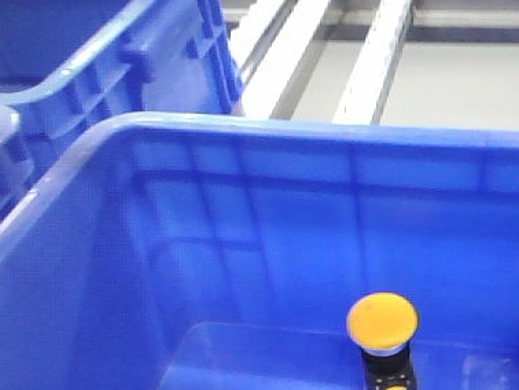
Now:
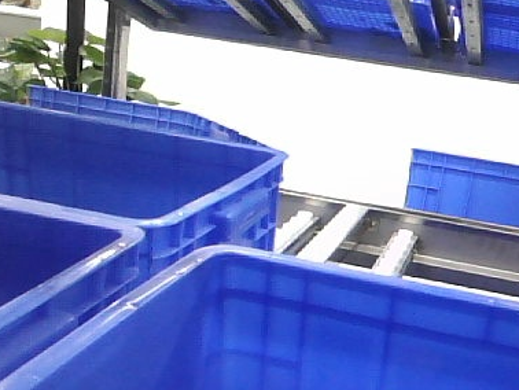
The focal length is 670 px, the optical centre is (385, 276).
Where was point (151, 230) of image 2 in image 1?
[34, 103]
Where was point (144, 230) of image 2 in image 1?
[21, 109]
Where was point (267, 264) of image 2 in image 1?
[181, 133]
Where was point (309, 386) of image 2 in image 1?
[279, 265]
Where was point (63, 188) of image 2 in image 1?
out of view
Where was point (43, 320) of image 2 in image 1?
out of view
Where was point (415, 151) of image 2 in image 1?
out of view
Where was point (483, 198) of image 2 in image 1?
out of view
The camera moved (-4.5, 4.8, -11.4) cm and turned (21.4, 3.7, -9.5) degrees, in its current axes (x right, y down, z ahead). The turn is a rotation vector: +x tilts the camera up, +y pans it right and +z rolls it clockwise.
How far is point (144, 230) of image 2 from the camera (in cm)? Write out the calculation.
Match in image 1: (21, 109)
Lens distortion: small
With the camera's turn undone = (21, 109) rotated by (-21.4, -3.7, 9.5) degrees = (-10, 299)
Parallax in x = -10 - 144 = -154 px
Pixels from centre = -10 - 385 = -395 px
Depth = (focal length × move right - pixels from centre × move ahead) / parallax = (670 × (-4.5) - (-395) × (-11.4)) / (-154) = (-3015 - 4503) / (-154) = -7518 / (-154) = 48.8 cm
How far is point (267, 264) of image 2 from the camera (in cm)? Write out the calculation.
Match in image 1: (181, 133)
Lens distortion: small
With the camera's turn undone = (181, 133) rotated by (-21.4, -3.7, 9.5) degrees = (143, 349)
Parallax in x = 143 - 267 = -124 px
Pixels from centre = 143 - 385 = -242 px
Depth = (focal length × move right - pixels from centre × move ahead) / parallax = (670 × (-4.5) - (-242) × (-11.4)) / (-124) = (-3015 - 2758.8) / (-124) = -5773.8 / (-124) = 46.6 cm
